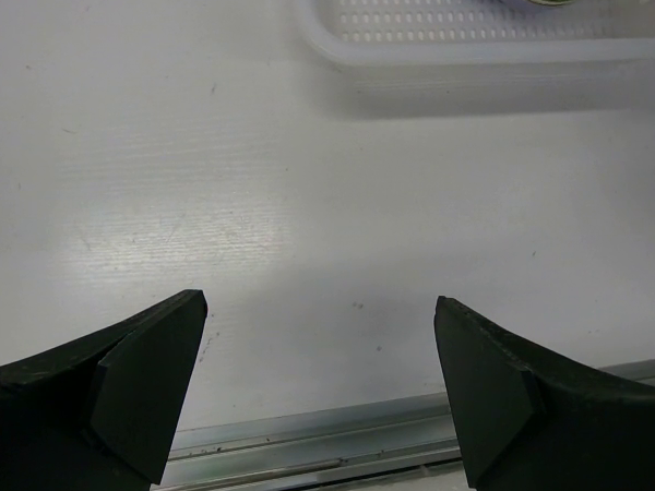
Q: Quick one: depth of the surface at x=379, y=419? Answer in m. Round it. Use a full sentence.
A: The distance from the camera to the surface at x=379, y=419 is 0.35 m.
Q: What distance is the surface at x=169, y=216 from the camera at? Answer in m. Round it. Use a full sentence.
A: Measured from the camera, the surface at x=169, y=216 is 0.34 m away.
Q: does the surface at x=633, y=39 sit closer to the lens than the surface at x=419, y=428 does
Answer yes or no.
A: Yes.
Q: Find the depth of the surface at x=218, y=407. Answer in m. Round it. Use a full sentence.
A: The estimated depth of the surface at x=218, y=407 from the camera is 0.34 m.
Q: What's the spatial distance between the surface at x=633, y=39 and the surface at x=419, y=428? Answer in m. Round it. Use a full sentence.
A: From the surface at x=633, y=39 to the surface at x=419, y=428 it is 0.32 m.
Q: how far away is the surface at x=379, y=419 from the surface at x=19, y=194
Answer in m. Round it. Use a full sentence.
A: The surface at x=19, y=194 and the surface at x=379, y=419 are 0.34 m apart.
